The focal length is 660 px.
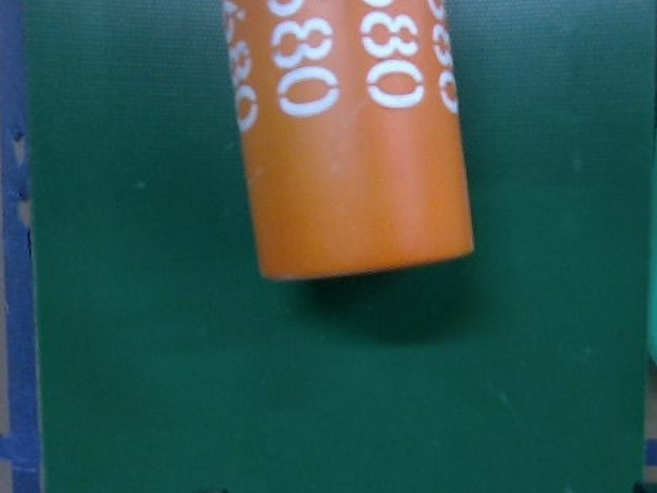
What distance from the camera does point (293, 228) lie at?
0.409 ft

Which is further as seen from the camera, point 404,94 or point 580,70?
point 580,70

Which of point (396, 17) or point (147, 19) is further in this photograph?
point (147, 19)

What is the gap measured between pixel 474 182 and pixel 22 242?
0.533 feet

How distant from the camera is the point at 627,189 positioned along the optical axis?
0.505 feet

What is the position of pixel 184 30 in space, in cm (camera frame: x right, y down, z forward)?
(-3.4, -5.1, 16.0)

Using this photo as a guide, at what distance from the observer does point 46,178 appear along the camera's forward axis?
0.162 meters

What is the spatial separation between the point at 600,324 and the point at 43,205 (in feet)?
0.448

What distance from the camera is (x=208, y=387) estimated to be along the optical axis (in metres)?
0.163

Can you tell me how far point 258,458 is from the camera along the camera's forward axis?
163 millimetres

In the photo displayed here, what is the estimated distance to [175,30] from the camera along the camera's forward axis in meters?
0.160

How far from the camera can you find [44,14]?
0.526 feet

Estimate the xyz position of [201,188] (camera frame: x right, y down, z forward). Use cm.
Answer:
(-3.0, -1.4, 16.1)

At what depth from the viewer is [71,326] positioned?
16.4 centimetres

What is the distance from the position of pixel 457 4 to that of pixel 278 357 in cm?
9.4

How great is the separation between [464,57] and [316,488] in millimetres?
111

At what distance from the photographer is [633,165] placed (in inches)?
6.05

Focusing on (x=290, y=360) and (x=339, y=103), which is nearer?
(x=339, y=103)

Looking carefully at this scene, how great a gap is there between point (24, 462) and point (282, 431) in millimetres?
128

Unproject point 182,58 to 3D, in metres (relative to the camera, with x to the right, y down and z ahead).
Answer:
(-0.034, -0.044, 0.160)

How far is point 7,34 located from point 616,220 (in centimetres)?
20.5
